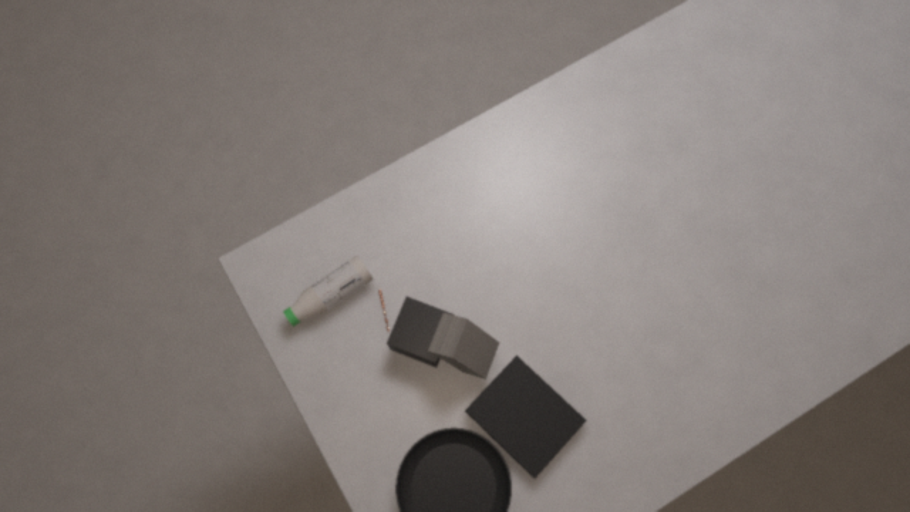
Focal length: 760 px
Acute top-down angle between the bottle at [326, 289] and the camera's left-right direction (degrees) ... 36°
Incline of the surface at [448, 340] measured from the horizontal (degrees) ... 32°
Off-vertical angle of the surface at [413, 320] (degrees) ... 90°
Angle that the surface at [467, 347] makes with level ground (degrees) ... 57°
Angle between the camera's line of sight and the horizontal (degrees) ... 74°
